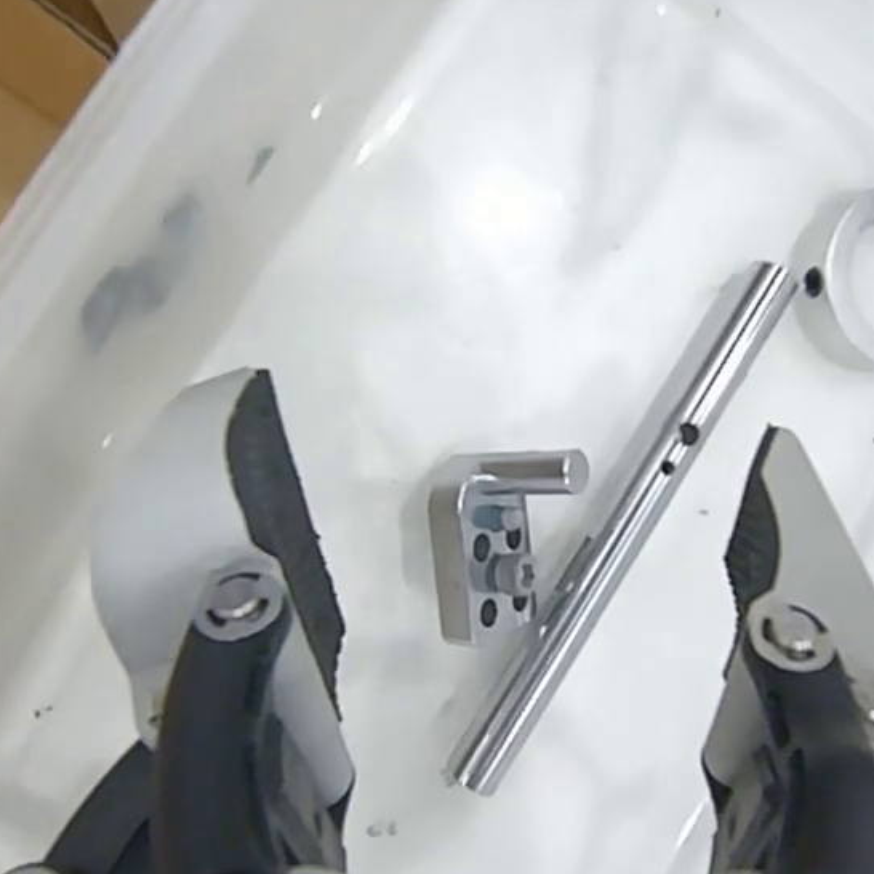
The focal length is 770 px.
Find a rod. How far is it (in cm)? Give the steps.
Pixel: (754, 301)
Edges: (462, 783), (776, 264)
Size in the image = sqrt((776 - 462)^2 + (783 - 264)^2) = 607 px
Actual size ≈ 15.7 cm
Depth = focal length * actual size / size in the image = 770 * 15.7 / 607 = 19.9 cm
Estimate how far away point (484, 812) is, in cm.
19.2
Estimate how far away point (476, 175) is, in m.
0.184
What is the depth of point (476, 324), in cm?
18.6
